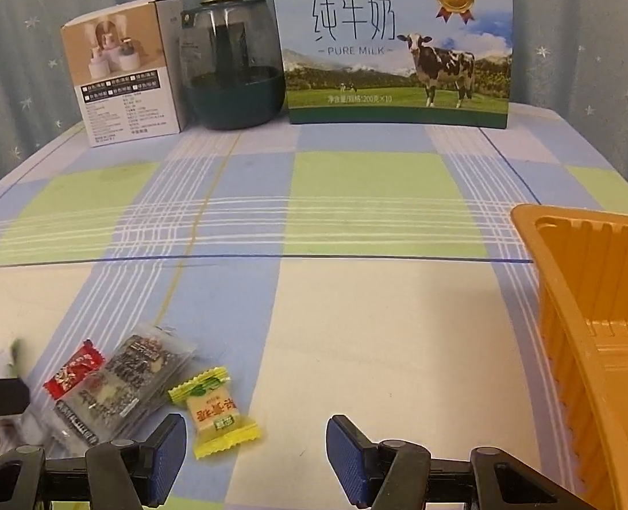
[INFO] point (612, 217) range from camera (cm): 21
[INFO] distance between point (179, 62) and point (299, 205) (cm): 30
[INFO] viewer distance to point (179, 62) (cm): 50
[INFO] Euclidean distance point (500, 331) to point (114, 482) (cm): 22
